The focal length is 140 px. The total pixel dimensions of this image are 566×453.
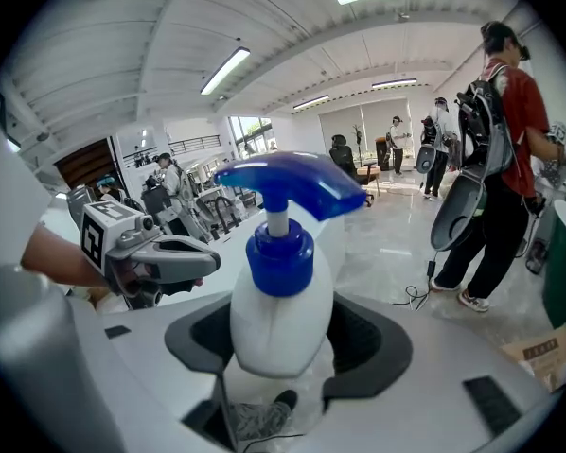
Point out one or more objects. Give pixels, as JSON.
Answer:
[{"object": "bottle", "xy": [276, 307]}]

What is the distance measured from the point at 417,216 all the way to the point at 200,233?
326.5cm

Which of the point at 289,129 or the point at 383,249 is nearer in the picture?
the point at 383,249

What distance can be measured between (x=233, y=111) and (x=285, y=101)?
164.1 cm

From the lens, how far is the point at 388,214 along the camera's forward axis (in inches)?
69.32

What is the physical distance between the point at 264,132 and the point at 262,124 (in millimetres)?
405

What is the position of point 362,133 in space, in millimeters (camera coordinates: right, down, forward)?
(2893, -3389, 4210)

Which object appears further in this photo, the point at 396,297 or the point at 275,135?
the point at 275,135

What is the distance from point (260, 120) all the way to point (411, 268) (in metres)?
7.227

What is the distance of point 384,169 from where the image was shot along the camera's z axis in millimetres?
4063

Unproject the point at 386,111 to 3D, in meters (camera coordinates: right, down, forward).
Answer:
(3.473, -3.917, 3.325)

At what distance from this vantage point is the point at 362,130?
4.172 metres

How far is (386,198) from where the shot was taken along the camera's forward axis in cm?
222.4

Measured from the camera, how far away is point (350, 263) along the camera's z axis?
1.240m

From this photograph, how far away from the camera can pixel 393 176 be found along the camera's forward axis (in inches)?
129.14

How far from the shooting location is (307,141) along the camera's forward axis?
542.9cm

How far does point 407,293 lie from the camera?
778mm

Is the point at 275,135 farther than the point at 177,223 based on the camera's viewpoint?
Yes
